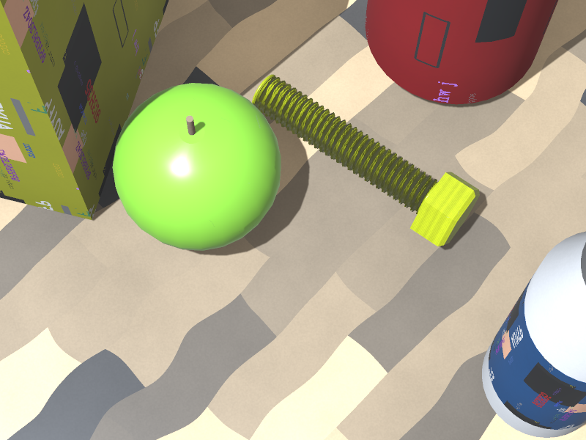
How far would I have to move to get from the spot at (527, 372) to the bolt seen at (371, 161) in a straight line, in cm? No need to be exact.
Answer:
11 cm
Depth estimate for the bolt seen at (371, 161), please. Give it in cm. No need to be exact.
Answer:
43 cm
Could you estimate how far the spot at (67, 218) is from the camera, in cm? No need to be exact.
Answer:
44 cm
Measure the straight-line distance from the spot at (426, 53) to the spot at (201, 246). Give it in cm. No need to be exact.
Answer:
11 cm
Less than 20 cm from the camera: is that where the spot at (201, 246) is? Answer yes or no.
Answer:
No
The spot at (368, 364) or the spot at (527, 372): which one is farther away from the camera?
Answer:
The spot at (368, 364)
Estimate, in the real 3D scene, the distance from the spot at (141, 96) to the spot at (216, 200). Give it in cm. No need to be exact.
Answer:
9 cm
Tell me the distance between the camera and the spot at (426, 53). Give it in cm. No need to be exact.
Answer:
42 cm
